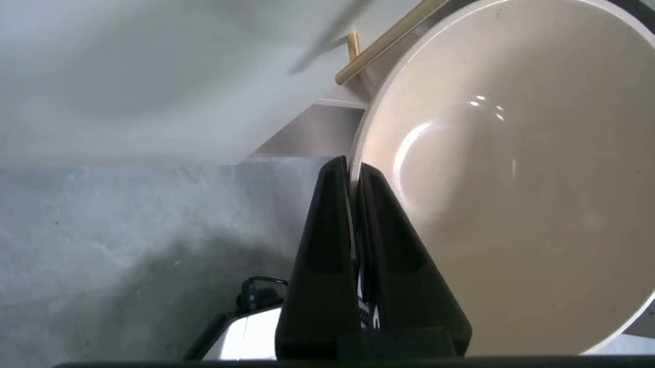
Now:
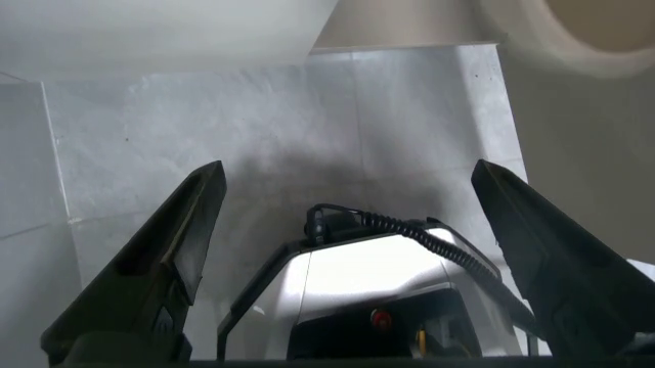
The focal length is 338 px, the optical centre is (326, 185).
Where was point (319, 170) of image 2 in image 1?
[243, 251]
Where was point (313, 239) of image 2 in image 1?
[247, 307]
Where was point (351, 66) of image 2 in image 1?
[271, 167]
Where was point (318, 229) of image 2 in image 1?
[251, 298]
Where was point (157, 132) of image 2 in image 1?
[91, 216]
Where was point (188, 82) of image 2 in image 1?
[129, 173]
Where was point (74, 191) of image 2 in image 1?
out of view
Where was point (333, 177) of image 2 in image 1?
[255, 257]
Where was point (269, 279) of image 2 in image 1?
[210, 345]
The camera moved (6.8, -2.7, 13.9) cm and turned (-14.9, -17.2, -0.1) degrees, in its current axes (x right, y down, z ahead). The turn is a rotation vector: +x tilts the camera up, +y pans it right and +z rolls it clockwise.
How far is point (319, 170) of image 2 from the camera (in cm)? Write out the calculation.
In image 1: (243, 251)
Lens distortion: small
Without the rotation = (243, 251) rotated by (14.9, 17.2, 0.1) degrees = (347, 161)
Shift in x = 347 - 319 = 28 px
Pixels from centre = 347 - 326 = 21 px
Depth = (focal length * move right - pixels from centre * move ahead) / shift = (338 * 6.8 - 21 * 13.9) / 28 = (2298.4 - 291.9) / 28 = 2006.5 / 28 = 71.7 cm
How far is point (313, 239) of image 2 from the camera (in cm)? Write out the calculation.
In image 1: (247, 307)
Lens distortion: small
Without the rotation = (247, 307) rotated by (14.9, 17.2, 0.1) degrees = (352, 212)
Shift in x = 352 - 313 = 39 px
Pixels from centre = 352 - 326 = 26 px
Depth = (focal length * move right - pixels from centre * move ahead) / shift = (338 * 6.8 - 26 * 13.9) / 39 = (2298.4 - 361.4) / 39 = 1937 / 39 = 49.7 cm
